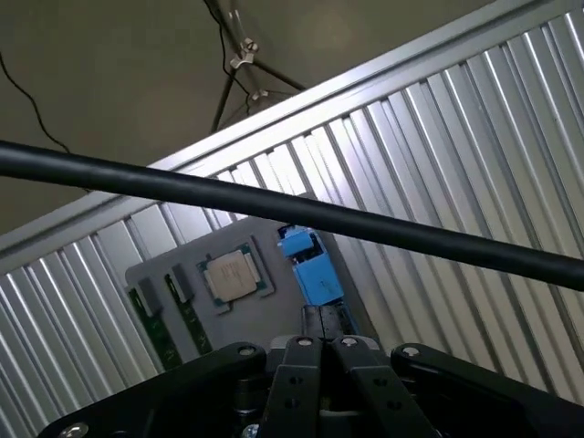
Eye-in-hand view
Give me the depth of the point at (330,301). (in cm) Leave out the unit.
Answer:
19.8
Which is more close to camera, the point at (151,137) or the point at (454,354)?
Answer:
point at (454,354)
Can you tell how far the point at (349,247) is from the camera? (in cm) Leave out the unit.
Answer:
35.1
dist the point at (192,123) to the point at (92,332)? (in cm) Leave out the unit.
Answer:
93.8
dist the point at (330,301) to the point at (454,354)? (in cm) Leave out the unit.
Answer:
23.0
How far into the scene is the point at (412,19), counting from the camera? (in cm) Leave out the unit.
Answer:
116.0
